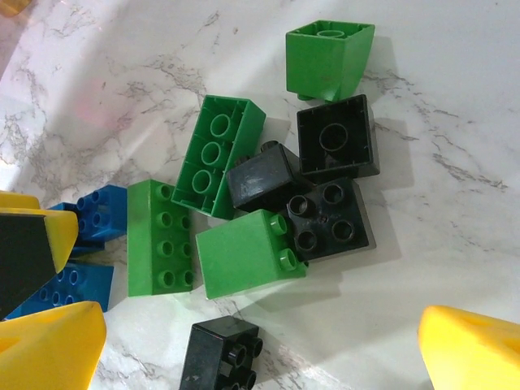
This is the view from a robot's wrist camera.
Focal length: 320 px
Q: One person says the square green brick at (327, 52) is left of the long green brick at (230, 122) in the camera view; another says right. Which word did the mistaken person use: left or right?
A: Left.
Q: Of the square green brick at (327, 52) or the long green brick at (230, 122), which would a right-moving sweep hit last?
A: The square green brick.
